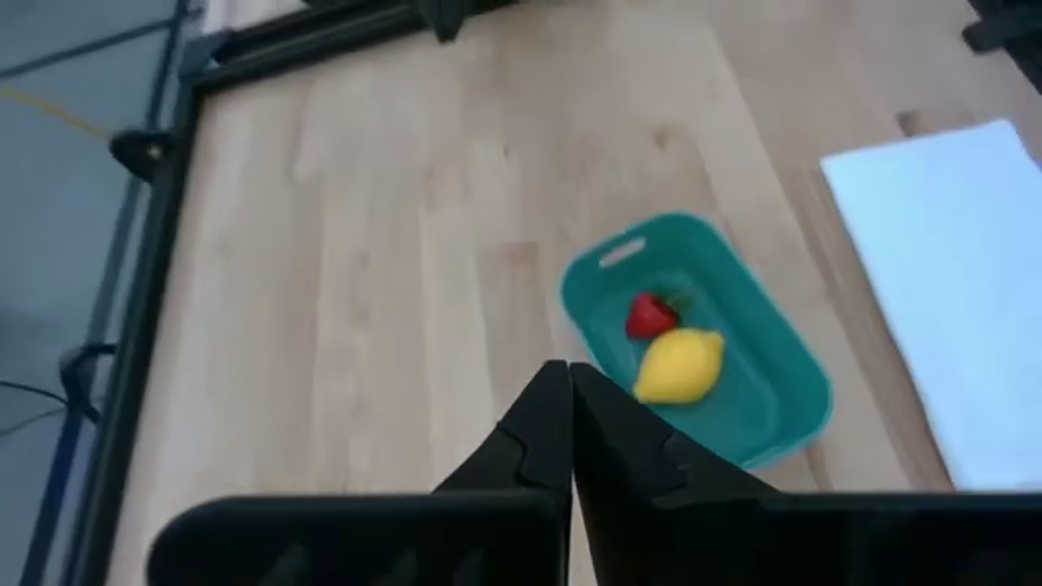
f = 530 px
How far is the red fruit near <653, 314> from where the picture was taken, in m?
0.333 metres or so.

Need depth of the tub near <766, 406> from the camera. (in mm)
321 millimetres.

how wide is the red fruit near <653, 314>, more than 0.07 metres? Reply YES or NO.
NO

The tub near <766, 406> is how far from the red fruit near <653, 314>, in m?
I get 0.087 metres.

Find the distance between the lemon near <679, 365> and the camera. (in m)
Its depth is about 0.308 metres.

